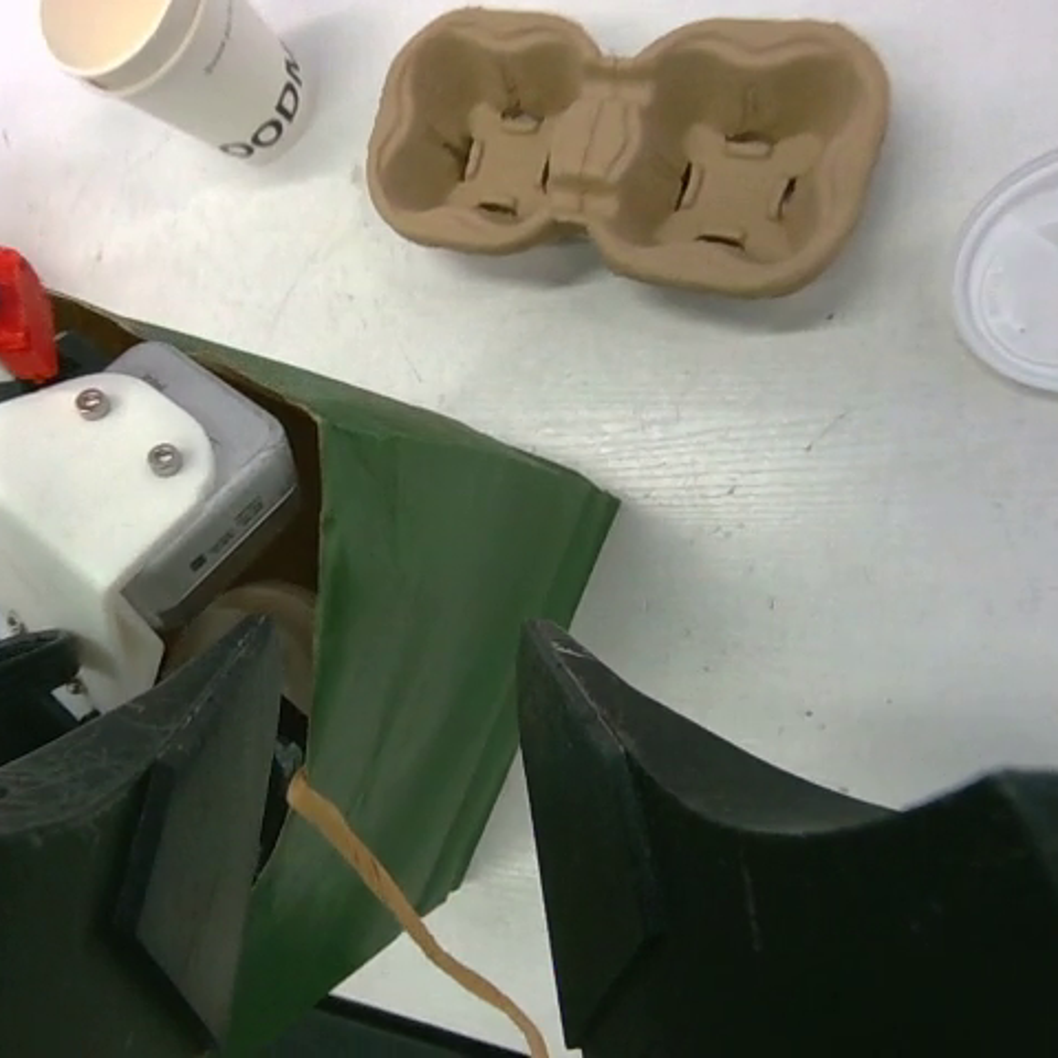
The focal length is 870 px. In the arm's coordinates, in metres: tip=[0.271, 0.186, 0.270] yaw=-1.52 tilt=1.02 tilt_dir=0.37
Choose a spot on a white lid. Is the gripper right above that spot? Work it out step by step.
White lid: at (1041, 243)
Spot straight below the gripper: (674, 609)
Gap right in the image ~ 0.142 m
Gap up in the image ~ 0.142 m
Image right, in the arm's axes = (cos(yaw), sin(yaw)) = (cos(-1.52), sin(-1.52)) = (0.051, -0.999)
Image up, in the arm's axes = (-sin(yaw), cos(yaw)) = (0.999, 0.051)
Move = gap right * image right + gap up * image up = 0.142 * (0.051, -0.999) + 0.142 * (0.999, 0.051) = (0.149, -0.135) m
New position = tip + move = (0.271, 0.186) + (0.149, -0.135) = (0.420, 0.051) m
Distance to move = sqrt(0.149**2 + (-0.135)**2) = 0.201 m
Lined up (within 0.02 m)? 0.201 >= 0.02, so no
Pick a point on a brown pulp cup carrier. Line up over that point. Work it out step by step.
Brown pulp cup carrier: at (713, 155)
Spot straight below the gripper: (674, 609)
Gap right in the image ~ 0.025 m
Gap up in the image ~ 0.198 m
Image right, in the arm's axes = (cos(yaw), sin(yaw)) = (cos(-1.52), sin(-1.52)) = (0.051, -0.999)
Image up, in the arm's axes = (-sin(yaw), cos(yaw)) = (0.999, 0.051)
Move = gap right * image right + gap up * image up = 0.025 * (0.051, -0.999) + 0.198 * (0.999, 0.051) = (0.199, -0.015) m
New position = tip + move = (0.271, 0.186) + (0.199, -0.015) = (0.470, 0.171) m
Distance to move = sqrt(0.199**2 + (-0.015)**2) = 0.200 m
Lined up already (within 0.02 m)? 0.200 >= 0.02, so no
